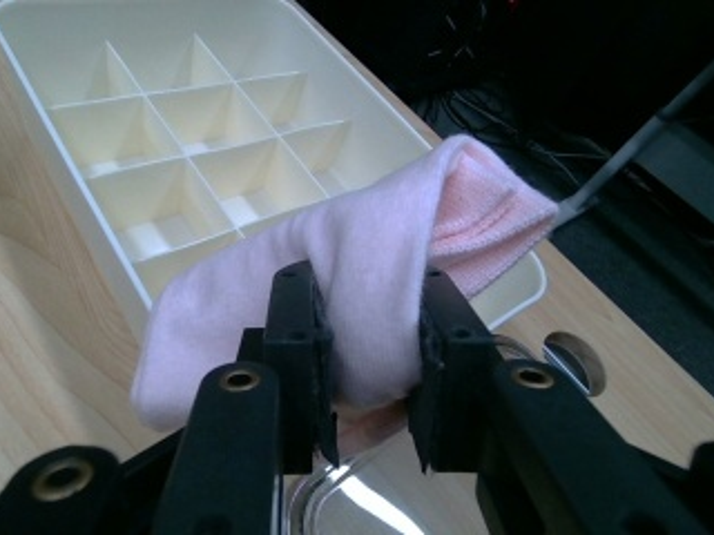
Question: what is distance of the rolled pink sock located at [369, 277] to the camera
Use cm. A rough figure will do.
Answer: 9 cm

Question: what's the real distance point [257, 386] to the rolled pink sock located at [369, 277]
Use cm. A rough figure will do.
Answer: 3 cm

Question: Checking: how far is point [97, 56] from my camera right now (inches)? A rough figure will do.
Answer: 12 in

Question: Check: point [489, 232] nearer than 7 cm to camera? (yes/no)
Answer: No

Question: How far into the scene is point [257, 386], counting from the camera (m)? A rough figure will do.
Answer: 0.07 m

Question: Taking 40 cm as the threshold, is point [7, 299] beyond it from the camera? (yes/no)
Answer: No

